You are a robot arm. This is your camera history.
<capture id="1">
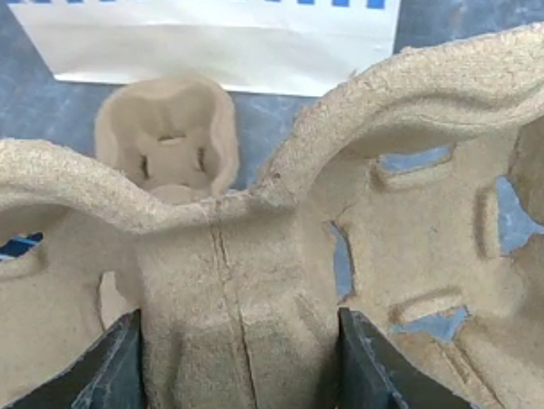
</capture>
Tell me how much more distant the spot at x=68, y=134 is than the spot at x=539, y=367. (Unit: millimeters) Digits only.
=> 413
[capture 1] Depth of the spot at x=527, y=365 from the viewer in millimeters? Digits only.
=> 168
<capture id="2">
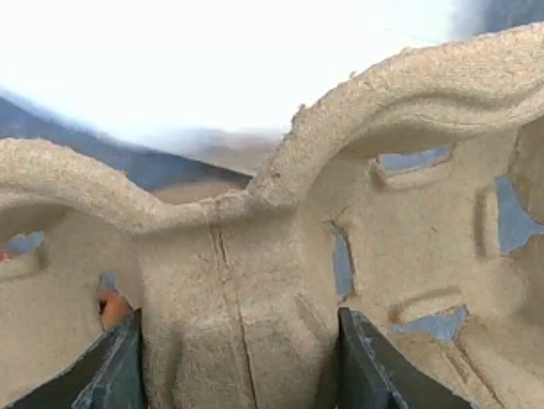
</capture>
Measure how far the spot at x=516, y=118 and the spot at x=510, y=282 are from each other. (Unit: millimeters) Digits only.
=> 66
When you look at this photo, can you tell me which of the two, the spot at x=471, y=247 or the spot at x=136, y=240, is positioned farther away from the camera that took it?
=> spot at x=471, y=247
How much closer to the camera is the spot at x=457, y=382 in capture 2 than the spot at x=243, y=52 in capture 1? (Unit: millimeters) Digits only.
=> 375
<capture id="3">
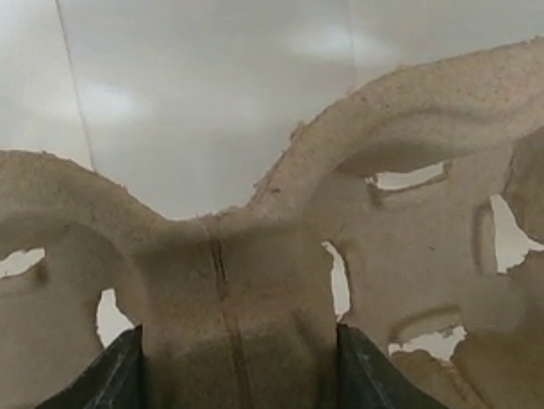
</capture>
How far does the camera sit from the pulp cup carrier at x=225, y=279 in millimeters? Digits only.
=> 121
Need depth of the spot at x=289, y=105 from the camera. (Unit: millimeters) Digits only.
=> 249
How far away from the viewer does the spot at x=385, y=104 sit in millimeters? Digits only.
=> 121
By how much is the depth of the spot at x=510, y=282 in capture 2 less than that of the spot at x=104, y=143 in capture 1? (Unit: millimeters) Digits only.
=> 339
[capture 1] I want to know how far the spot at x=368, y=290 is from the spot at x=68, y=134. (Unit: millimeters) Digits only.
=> 459
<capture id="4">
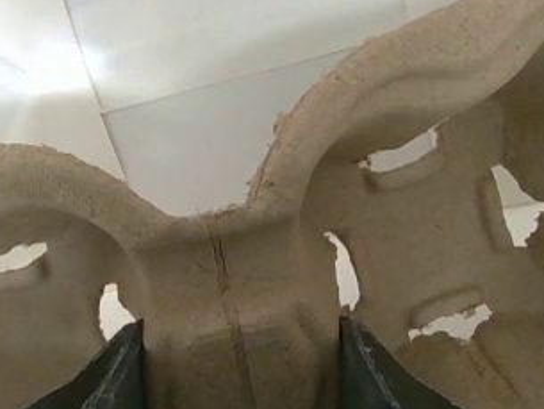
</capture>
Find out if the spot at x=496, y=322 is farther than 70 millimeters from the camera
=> Yes.
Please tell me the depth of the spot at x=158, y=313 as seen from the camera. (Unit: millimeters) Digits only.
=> 121
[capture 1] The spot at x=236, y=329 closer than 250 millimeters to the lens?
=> Yes.
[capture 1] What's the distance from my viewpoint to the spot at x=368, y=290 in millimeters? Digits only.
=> 171
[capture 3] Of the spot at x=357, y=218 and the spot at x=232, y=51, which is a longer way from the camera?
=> spot at x=232, y=51
